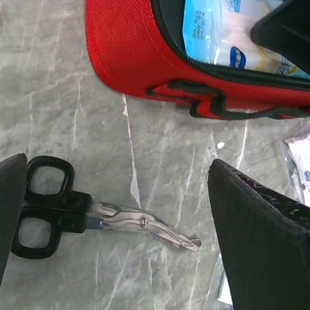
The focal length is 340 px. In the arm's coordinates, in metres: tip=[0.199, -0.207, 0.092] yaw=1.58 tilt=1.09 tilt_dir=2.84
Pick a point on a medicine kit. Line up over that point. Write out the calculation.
Medicine kit: at (123, 28)
Spot straight below the gripper: (61, 164)
Gap right in the picture: about 0.017 m
Gap up in the picture: about 0.075 m
Picture right, in the arm's axes = (cos(yaw), sin(yaw)) = (cos(1.58), sin(1.58)) = (-0.009, 1.000)
Picture up, in the arm's axes = (-sin(yaw), cos(yaw)) = (-1.000, -0.009)
Move = gap right * picture right + gap up * picture up = 0.017 * (-0.009, 1.000) + 0.075 * (-1.000, -0.009) = (-0.075, 0.016) m
Target = tip + move = (0.199, -0.207) + (-0.075, 0.016) = (0.124, -0.191) m
Distance to move = sqrt((-0.075)^2 + 0.016^2) = 0.077 m
Lined up before the move (within 0.02 m)? 0.077 >= 0.02, so no
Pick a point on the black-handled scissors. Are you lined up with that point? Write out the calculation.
Black-handled scissors: at (49, 208)
Spot straight below the gripper: (61, 164)
Gap right in the picture: about -0.006 m
Gap up in the picture: about -0.027 m
Picture right, in the arm's axes = (cos(yaw), sin(yaw)) = (cos(1.58), sin(1.58)) = (-0.009, 1.000)
Picture up, in the arm's axes = (-sin(yaw), cos(yaw)) = (-1.000, -0.009)
Move = gap right * picture right + gap up * picture up = -0.006 * (-0.009, 1.000) + (-0.027) * (-1.000, -0.009) = (0.027, -0.006) m
Target = tip + move = (0.199, -0.207) + (0.027, -0.006) = (0.226, -0.213) m
Distance to move = sqrt(0.027^2 + (-0.006)^2) = 0.028 m
Lined up (within 0.02 m)? 0.028 >= 0.02, so no
